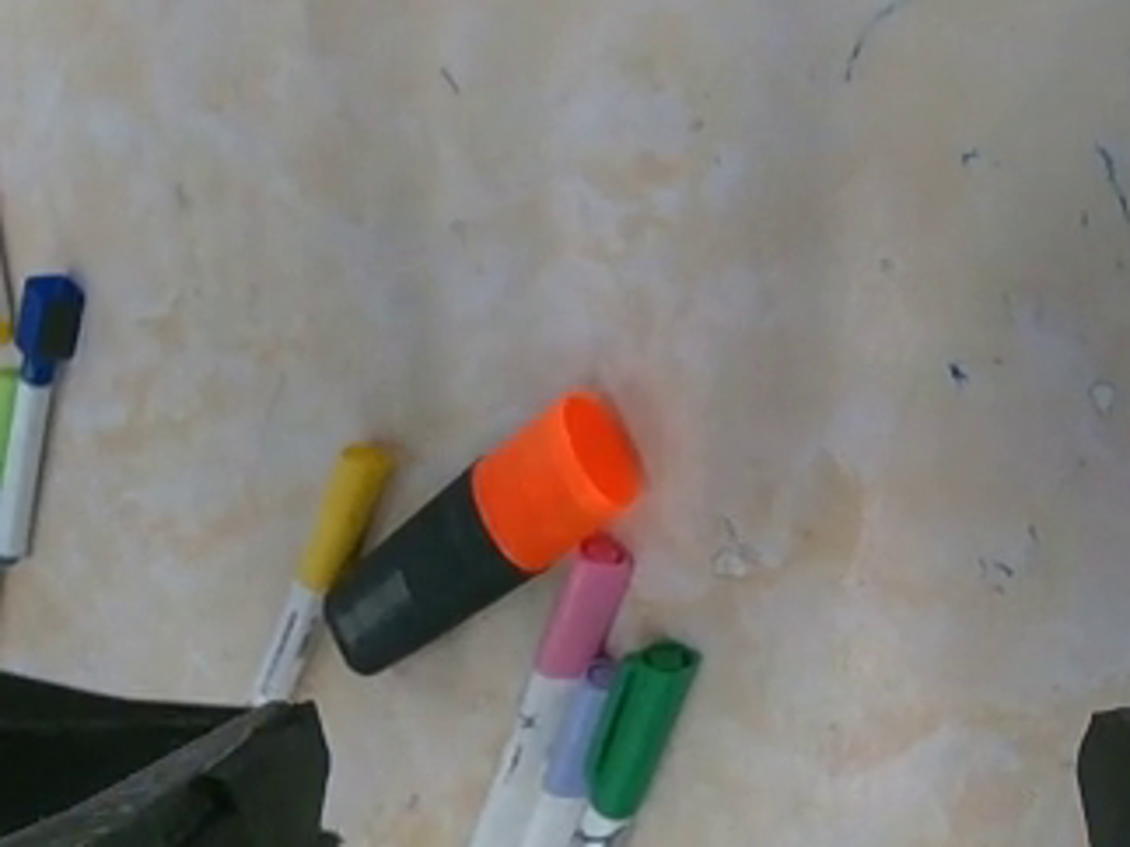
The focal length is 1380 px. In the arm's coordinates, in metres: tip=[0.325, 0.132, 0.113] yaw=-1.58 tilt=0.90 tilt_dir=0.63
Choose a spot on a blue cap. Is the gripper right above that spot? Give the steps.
Blue cap: pixel (47, 327)
Where the gripper would land: (1073, 560)
Error right in the image ~ -0.305 m
Error up in the image ~ 0.028 m
Image right, in the arm's axes = (cos(yaw), sin(yaw)) = (cos(-1.58), sin(-1.58)) = (-0.009, -1.000)
Image up, in the arm's axes = (-sin(yaw), cos(yaw)) = (1.000, -0.009)
Move = error right * image right + error up * image up = -0.305 * (-0.009, -1.000) + 0.028 * (1.000, -0.009) = (0.031, 0.305) m
New position = tip + move = (0.325, 0.132) + (0.031, 0.305) = (0.356, 0.437) m
Length of the move = sqrt(0.031**2 + 0.305**2) = 0.307 m
Lined up (within 0.02 m)? 0.307 >= 0.02, so no
